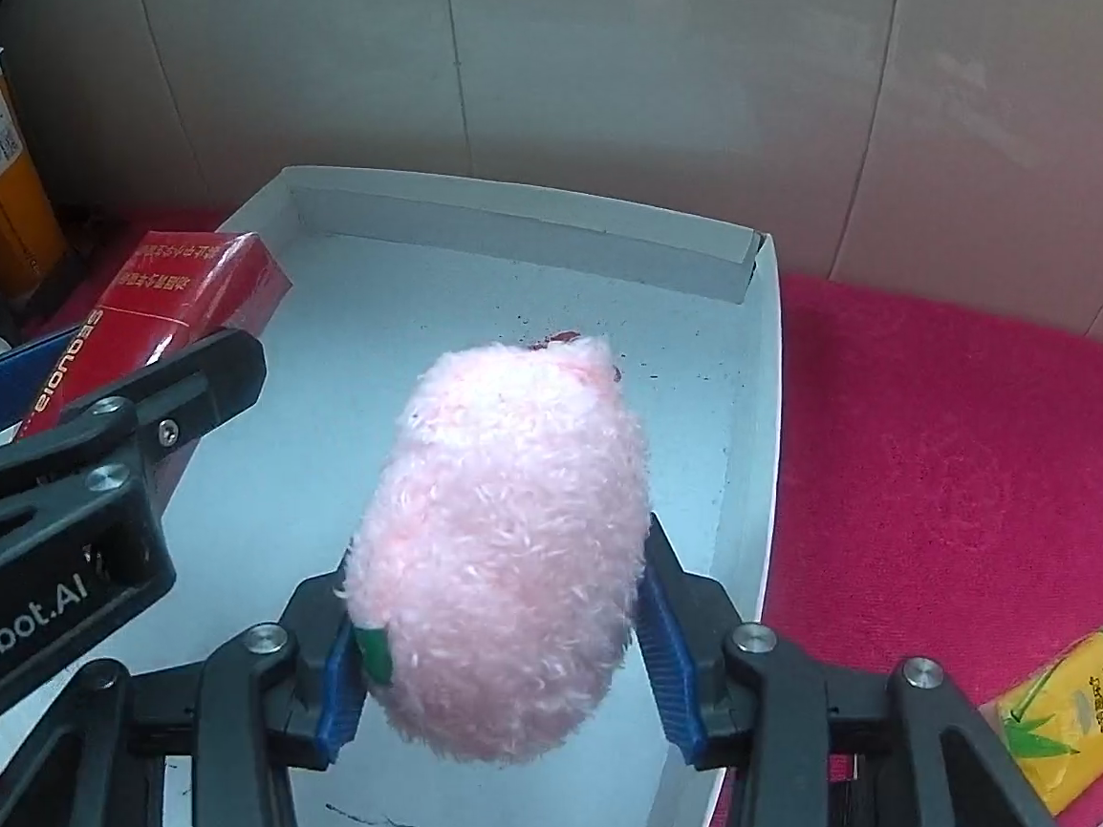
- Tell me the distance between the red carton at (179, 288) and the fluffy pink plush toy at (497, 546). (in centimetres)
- 10.1 cm
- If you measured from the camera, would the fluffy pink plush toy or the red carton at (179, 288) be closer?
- the fluffy pink plush toy
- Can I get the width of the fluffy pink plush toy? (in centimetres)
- 4.3 cm
